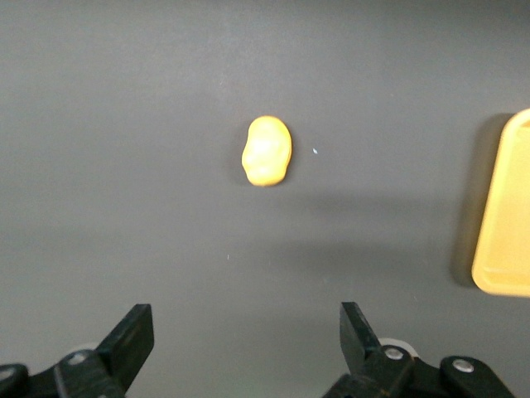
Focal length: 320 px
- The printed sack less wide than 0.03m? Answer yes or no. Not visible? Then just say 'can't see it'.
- can't see it
- Give your best guess for how wide the potato is. Give it in metres. Not visible? Then just say 'can't see it'.
- around 0.064m
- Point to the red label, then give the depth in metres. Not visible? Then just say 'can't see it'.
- can't see it
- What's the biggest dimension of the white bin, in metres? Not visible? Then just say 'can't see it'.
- can't see it
